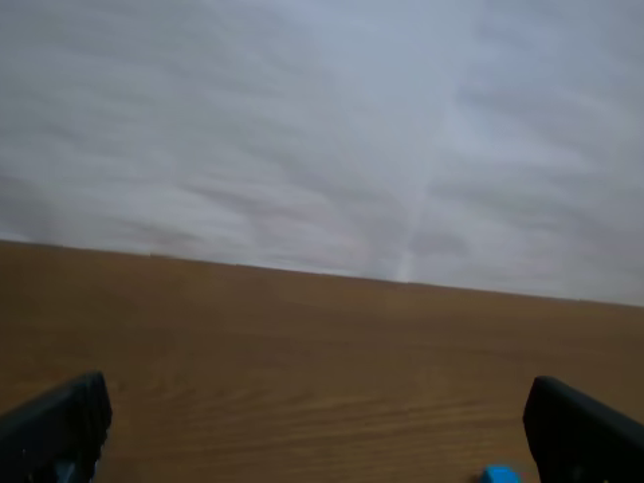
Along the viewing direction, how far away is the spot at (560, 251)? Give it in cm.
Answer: 74.7
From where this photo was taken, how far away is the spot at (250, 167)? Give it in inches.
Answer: 24.5
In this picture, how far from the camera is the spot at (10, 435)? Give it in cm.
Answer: 6.9
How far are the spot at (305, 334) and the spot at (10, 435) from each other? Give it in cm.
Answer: 48.8
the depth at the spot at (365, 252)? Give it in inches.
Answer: 27.7
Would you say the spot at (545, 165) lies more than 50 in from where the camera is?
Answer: No
